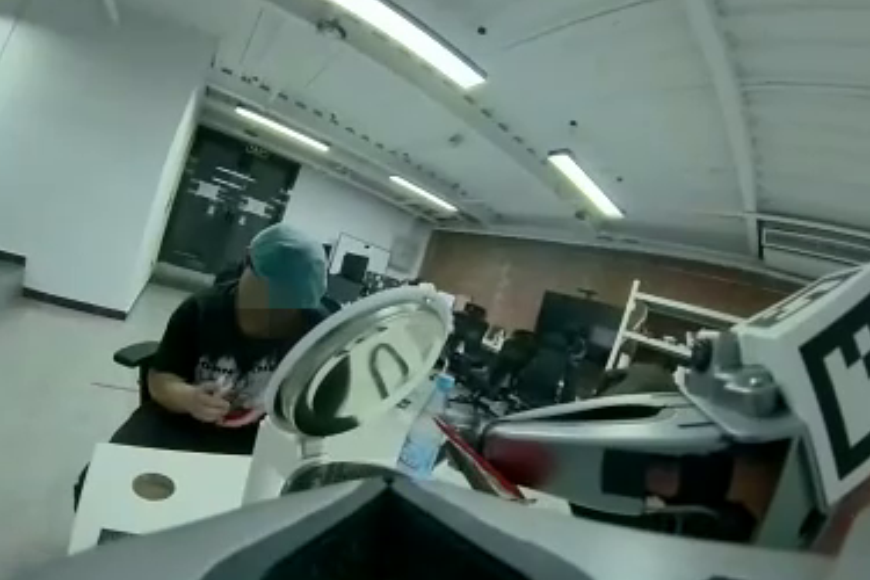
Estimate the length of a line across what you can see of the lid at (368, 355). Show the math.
Physical size ~ 12.2 cm
Edge pixels: (278, 424), (443, 300)
Apparent size = sqrt((443 - 278)**2 + (424 - 300)**2) = 206 px
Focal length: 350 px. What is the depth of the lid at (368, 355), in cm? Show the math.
Depth = focal length * physical size / apparent size = 350 * 12.2 / 206 = 20.7 cm
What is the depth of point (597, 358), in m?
3.736
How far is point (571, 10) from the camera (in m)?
1.455
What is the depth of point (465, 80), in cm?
190.8
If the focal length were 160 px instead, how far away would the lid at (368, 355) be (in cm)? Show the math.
Depth = focal length * physical size / apparent size = 160 * 12.2 / 206 = 9.5 cm
